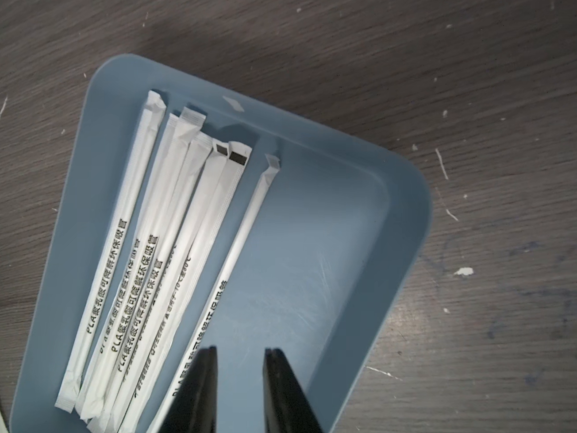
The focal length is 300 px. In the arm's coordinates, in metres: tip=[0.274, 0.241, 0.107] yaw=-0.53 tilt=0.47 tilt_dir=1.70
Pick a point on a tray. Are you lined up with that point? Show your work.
Tray: at (342, 225)
Where the gripper would land: (295, 267)
Offset right in the image ≈ 0.026 m
Offset up in the image ≈ 0.027 m
Image right, in the arm's axes = (cos(yaw), sin(yaw)) = (cos(-0.53), sin(-0.53)) = (0.863, -0.506)
Image up, in the arm's axes = (-sin(yaw), cos(yaw)) = (0.506, 0.863)
Move = offset right × image right + offset up × image up = 0.026 × (0.863, -0.506) + 0.027 × (0.506, 0.863) = (0.036, 0.010) m
Target = tip + move = (0.274, 0.241) + (0.036, 0.010) = (0.310, 0.251) m
Length of the move = √(0.036² + 0.010²) = 0.037 m
Lined up (within 0.02 m)? 0.037 ≥ 0.02, so no
